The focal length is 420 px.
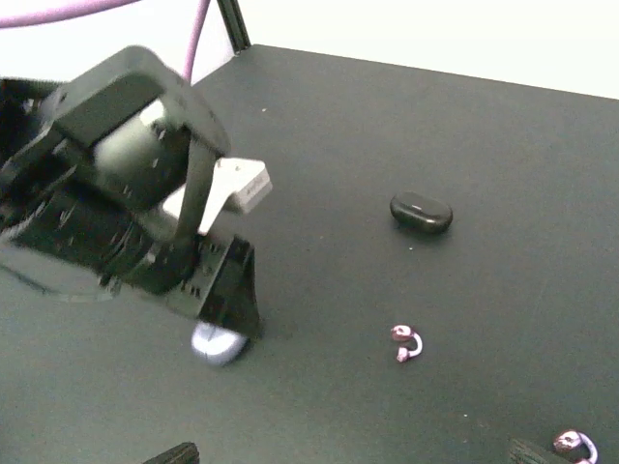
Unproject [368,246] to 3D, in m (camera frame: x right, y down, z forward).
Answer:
(0.061, 0.015, 0.420)

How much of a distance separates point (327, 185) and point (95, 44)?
0.458 meters

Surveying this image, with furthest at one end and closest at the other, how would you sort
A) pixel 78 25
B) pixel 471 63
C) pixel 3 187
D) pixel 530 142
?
1. pixel 78 25
2. pixel 471 63
3. pixel 530 142
4. pixel 3 187

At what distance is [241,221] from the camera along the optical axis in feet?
1.592

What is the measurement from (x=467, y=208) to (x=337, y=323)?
0.612 feet

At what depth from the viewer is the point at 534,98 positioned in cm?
53.9

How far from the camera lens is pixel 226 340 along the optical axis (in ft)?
1.159

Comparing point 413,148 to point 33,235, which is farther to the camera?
point 413,148

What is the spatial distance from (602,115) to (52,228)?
1.892ft

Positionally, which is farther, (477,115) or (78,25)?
(78,25)

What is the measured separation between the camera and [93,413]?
36.0cm

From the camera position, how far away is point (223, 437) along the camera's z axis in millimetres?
322

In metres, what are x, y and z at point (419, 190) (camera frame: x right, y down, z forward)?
(0.124, -0.046, 0.461)

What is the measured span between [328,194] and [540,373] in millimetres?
283

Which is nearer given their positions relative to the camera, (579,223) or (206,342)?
(206,342)

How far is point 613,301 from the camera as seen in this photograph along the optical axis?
32.7 cm

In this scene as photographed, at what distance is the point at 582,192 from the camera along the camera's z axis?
0.411 metres

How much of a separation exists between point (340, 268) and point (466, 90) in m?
0.354

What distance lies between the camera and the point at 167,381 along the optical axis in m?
0.366

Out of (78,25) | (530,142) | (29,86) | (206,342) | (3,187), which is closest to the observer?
(3,187)

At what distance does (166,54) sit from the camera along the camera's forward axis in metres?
0.771

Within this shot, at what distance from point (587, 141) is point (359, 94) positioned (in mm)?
318

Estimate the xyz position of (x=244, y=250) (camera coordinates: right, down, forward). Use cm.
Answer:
(-5.0, 1.5, 33.0)
